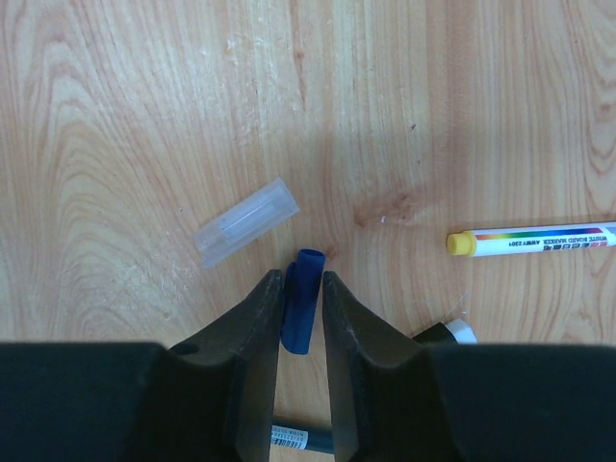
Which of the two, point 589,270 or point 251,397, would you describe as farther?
point 589,270

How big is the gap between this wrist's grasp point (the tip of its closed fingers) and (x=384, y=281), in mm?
42

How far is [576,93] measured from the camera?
0.151 meters

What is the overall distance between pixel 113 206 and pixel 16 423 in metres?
0.123

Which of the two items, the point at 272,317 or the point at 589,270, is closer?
the point at 272,317

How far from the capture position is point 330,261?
0.154 m

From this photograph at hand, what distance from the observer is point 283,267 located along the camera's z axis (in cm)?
15.3

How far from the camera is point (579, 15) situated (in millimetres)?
144

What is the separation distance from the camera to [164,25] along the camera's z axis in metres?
0.128

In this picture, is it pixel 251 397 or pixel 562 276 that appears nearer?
pixel 251 397

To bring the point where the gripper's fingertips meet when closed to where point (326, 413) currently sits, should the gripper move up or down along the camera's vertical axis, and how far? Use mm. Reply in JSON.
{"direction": "down", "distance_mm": 65}

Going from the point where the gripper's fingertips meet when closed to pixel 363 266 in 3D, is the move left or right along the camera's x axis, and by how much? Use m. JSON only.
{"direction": "right", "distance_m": 0.031}

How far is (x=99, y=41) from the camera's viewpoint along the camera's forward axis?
0.127 metres

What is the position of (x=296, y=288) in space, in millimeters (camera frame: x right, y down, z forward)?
(-3, 23, 144)

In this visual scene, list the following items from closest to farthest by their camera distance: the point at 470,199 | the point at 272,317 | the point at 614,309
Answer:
the point at 272,317, the point at 470,199, the point at 614,309

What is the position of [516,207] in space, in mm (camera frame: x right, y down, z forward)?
(90, -9, 159)

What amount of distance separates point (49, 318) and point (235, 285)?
2.90 inches

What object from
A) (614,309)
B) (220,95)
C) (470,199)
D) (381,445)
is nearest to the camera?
(381,445)

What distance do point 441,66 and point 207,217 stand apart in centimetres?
10.7

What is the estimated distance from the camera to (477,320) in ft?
0.556

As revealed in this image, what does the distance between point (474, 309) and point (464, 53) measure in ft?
0.353

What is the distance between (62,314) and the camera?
146 mm

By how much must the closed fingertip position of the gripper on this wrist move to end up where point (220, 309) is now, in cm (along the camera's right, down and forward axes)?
(-2.8, 1.4, 0.5)

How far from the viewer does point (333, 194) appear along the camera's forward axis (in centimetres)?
14.8

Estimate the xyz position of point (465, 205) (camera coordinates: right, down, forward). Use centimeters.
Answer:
(6.7, -1.0, 15.6)

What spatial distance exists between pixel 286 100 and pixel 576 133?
12.1cm

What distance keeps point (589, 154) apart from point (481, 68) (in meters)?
0.062
